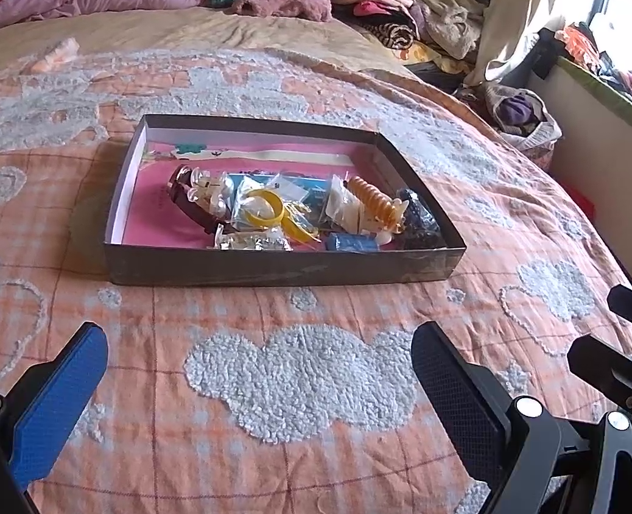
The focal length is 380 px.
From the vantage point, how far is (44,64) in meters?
0.515

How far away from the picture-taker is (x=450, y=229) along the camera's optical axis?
0.346 m

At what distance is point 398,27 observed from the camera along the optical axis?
1470 millimetres

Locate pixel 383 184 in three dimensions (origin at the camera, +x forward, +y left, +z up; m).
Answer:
(0.449, -0.084, 0.087)

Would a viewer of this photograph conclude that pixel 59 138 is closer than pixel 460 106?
Yes

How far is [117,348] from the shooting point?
21.7cm

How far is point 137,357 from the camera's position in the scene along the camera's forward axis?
0.217 metres

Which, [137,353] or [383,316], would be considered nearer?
[137,353]

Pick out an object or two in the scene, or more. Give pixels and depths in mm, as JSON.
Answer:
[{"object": "shallow dark box", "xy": [276, 271], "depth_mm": 279}]

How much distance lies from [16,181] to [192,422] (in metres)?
0.310

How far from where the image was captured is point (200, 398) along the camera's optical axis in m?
0.215

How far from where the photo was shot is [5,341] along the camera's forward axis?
187mm

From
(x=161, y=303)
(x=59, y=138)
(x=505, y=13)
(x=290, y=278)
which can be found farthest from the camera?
(x=505, y=13)

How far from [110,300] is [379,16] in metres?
1.735

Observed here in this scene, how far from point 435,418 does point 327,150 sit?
1.119 ft

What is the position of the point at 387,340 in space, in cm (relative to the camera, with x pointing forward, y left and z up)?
(28.8, -5.7, -6.6)

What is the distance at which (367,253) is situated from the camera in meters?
0.290

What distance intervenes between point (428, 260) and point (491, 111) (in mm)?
1476
